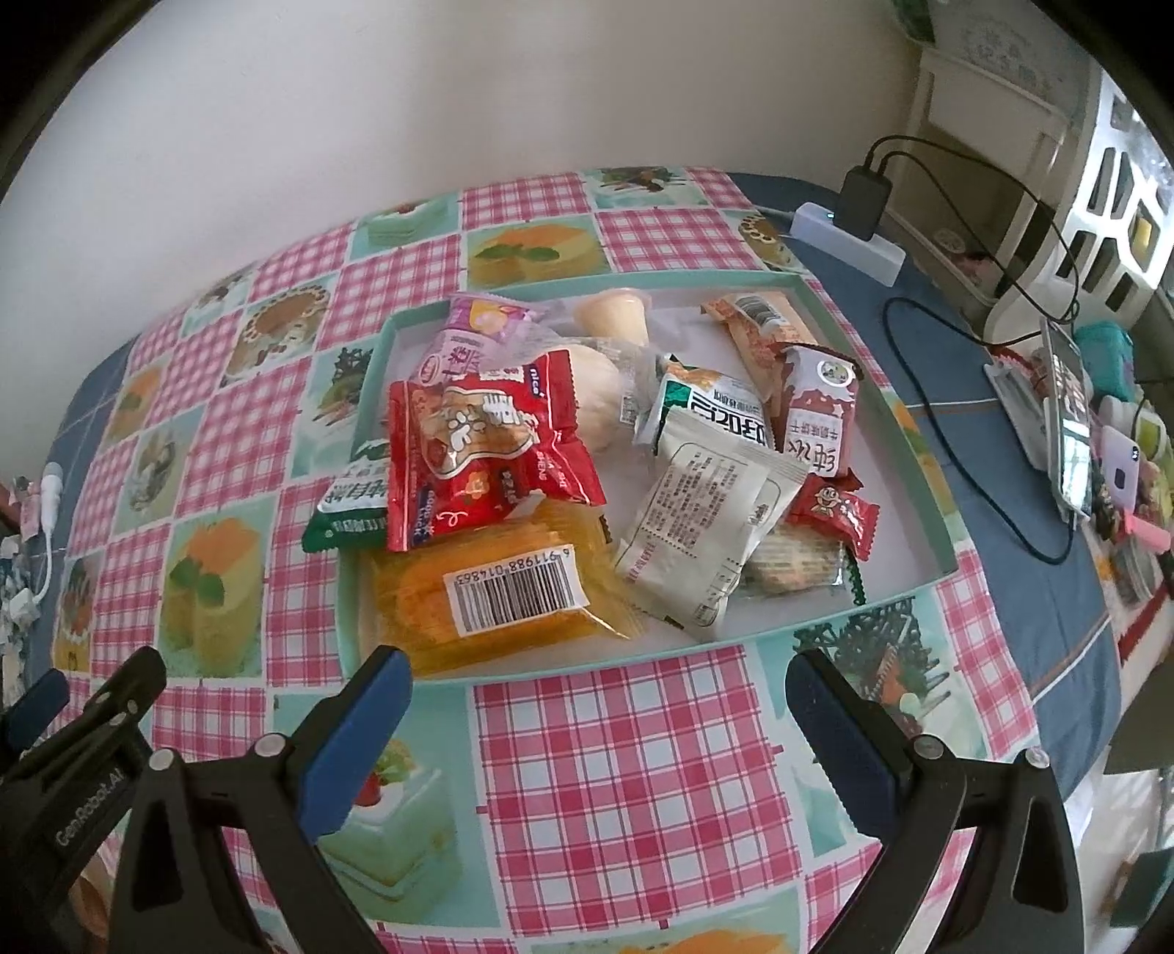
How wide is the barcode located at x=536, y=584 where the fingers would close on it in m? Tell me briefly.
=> Looks like 0.023 metres.
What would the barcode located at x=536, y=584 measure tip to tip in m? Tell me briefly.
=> Best guess, 0.049 metres.
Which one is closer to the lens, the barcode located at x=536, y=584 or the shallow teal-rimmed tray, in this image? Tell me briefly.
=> The barcode sits closer.
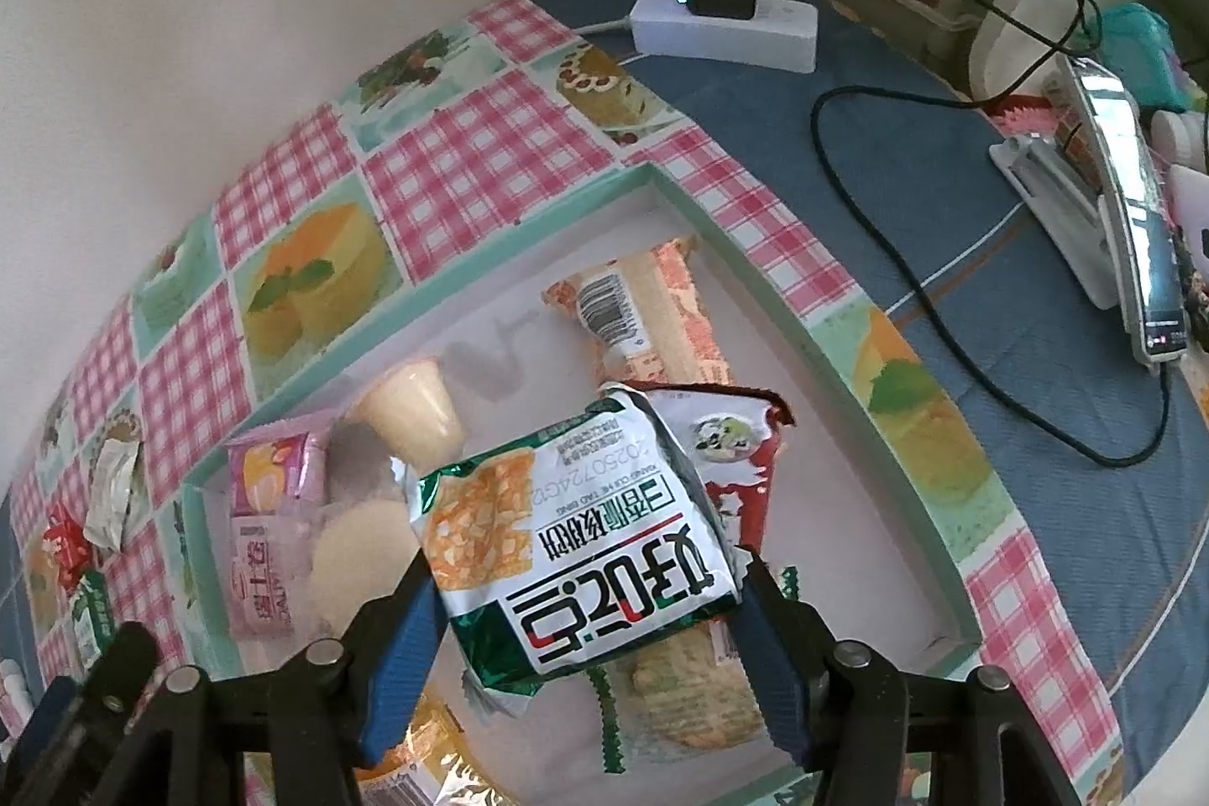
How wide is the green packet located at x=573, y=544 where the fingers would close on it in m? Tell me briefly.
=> Looks like 0.057 metres.
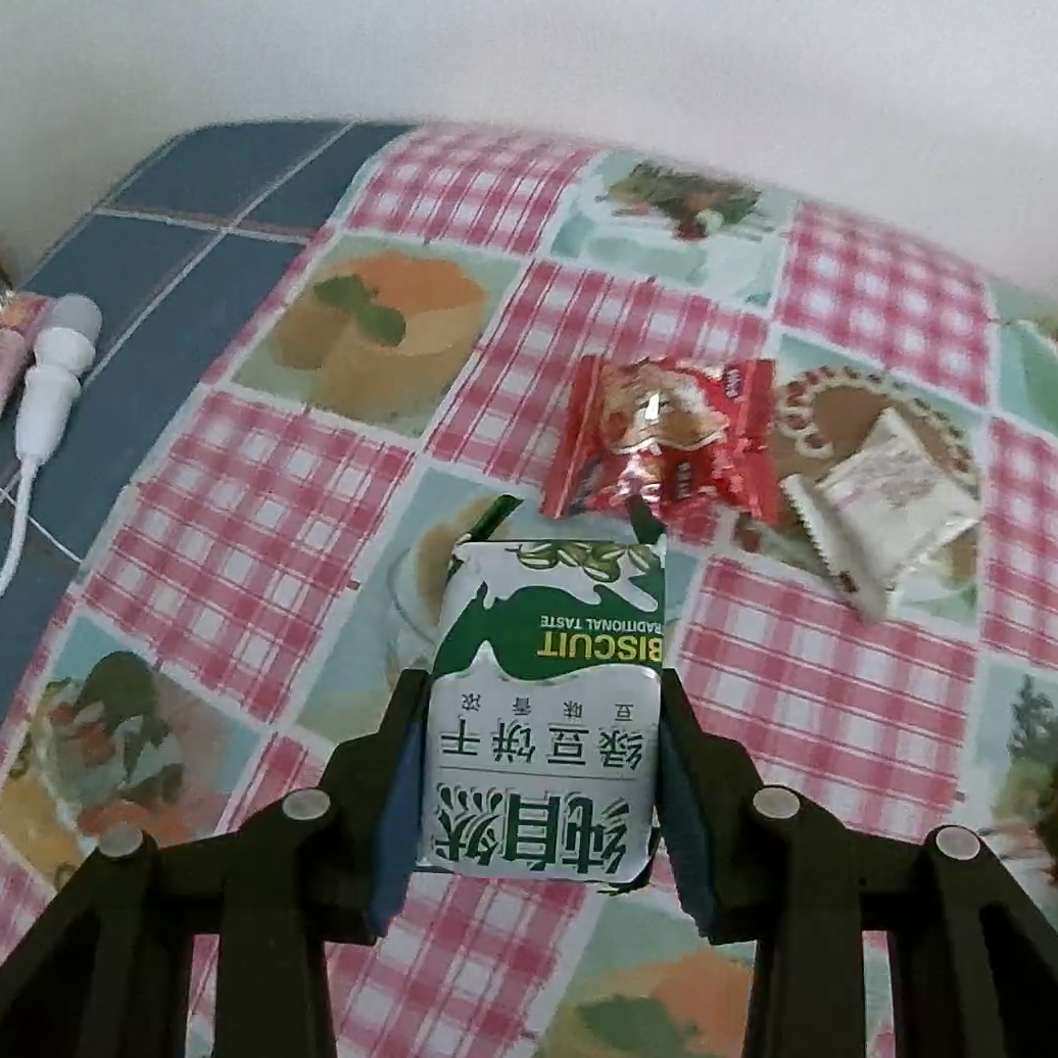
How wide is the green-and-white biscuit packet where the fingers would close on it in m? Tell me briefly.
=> Looks like 0.038 metres.
